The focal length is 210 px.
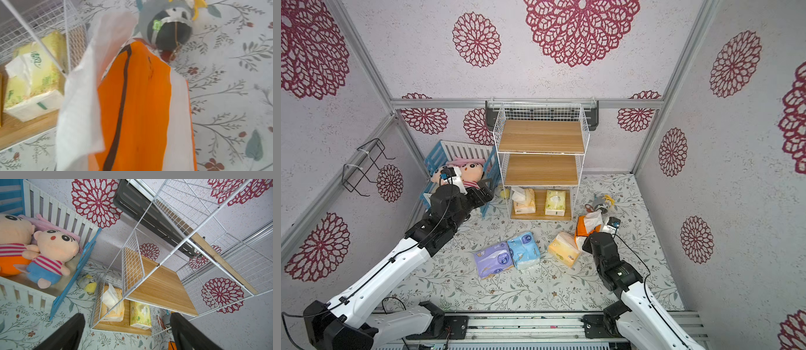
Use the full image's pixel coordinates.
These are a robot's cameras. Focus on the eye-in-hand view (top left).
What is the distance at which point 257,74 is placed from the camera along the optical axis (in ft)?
0.93

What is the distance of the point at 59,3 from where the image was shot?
560 millimetres

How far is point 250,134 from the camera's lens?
0.819ft

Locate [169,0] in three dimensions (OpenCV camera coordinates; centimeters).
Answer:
(4.4, -10.9, 28.8)

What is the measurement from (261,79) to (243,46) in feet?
0.18

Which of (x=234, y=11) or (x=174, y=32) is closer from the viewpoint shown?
(x=174, y=32)

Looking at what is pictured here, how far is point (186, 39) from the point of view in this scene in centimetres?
30.6

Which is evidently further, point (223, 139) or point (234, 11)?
point (234, 11)

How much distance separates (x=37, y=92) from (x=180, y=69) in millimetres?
216

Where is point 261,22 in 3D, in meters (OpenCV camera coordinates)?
(0.185, -0.088, 0.321)

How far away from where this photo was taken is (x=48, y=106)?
0.31m

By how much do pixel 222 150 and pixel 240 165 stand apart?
23 mm

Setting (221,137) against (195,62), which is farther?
(195,62)

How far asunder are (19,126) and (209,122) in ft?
1.00

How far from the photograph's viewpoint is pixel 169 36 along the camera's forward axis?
29.4 centimetres

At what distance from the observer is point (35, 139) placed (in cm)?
33.2

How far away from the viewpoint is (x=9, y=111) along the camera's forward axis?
0.987 ft
